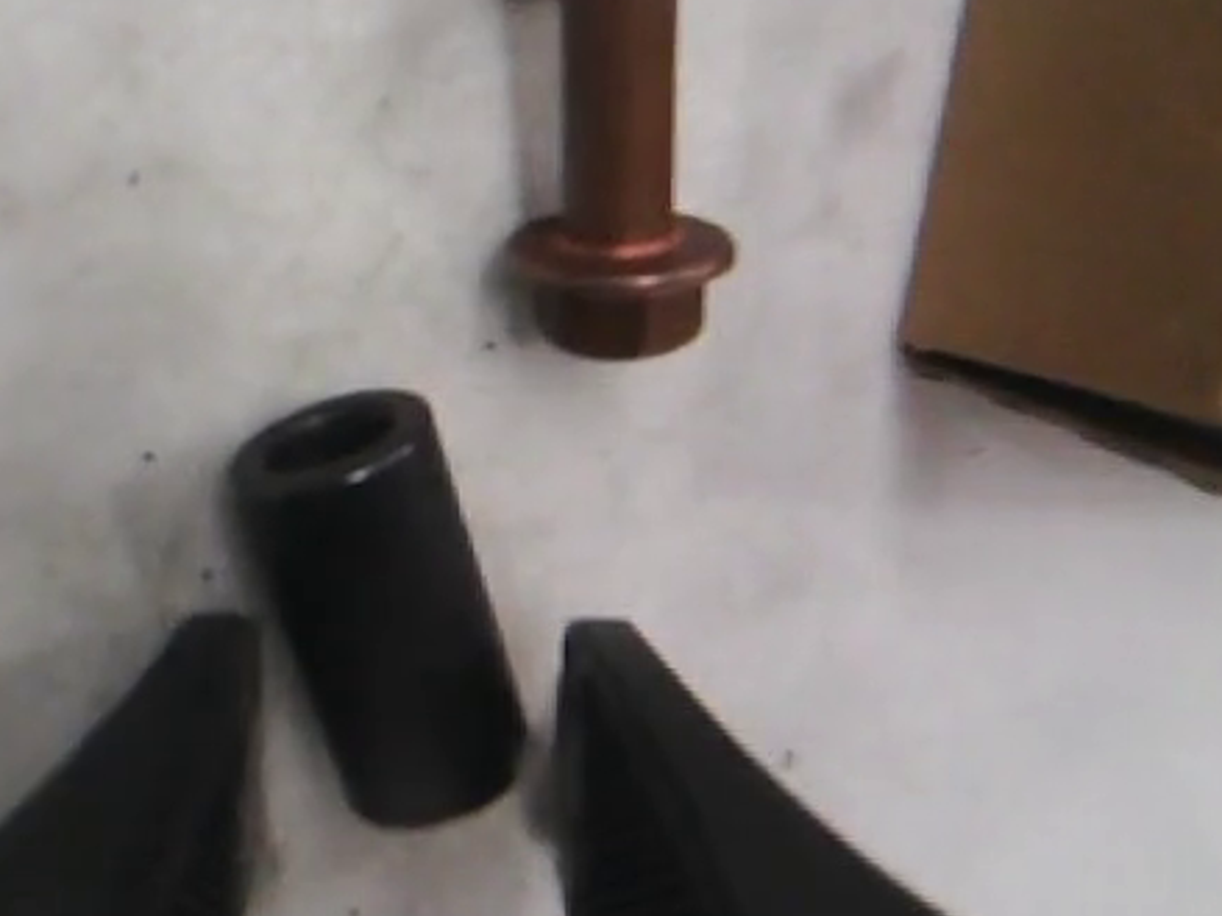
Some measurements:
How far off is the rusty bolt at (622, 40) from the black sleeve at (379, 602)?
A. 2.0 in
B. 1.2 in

A. 2.0 in

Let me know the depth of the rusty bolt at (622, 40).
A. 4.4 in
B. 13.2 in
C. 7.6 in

A. 4.4 in

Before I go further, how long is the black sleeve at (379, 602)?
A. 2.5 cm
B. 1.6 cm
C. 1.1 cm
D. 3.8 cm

D. 3.8 cm

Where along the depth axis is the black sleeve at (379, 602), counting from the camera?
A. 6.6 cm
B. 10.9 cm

B. 10.9 cm

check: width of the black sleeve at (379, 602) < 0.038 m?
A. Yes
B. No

A. Yes

